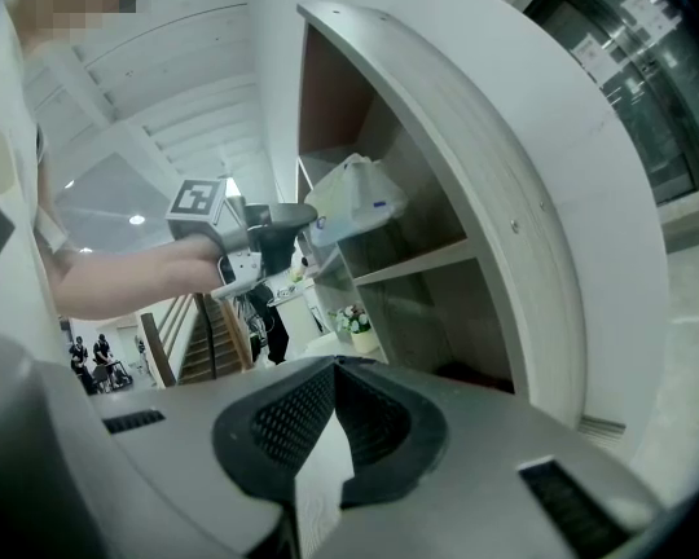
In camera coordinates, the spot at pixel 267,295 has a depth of 7 feet.
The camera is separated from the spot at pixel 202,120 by 4 feet.
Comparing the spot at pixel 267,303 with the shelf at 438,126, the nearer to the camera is the shelf at 438,126.
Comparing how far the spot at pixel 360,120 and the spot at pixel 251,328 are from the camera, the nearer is the spot at pixel 360,120.
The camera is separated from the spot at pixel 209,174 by 6 feet.
